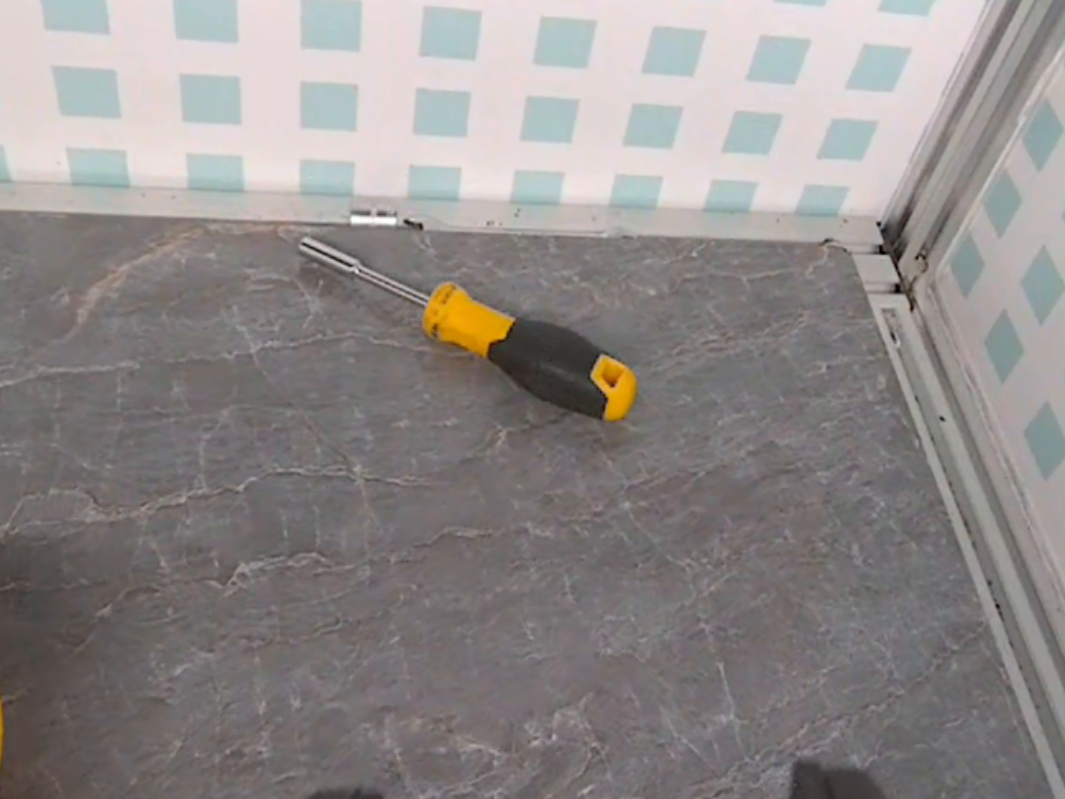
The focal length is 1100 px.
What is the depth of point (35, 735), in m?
0.403
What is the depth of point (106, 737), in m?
0.407
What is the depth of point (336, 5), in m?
0.570
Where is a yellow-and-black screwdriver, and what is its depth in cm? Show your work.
Position in the image: (551, 359)
Opposite edges: (306, 257), (635, 398)
Apparent size = √((635 - 306)² + (398 - 257)²) = 358 px
Real size ≈ 18.8 cm
Depth = focal length · real size / apparent size = 1100 · 18.8 / 358 = 57.8 cm
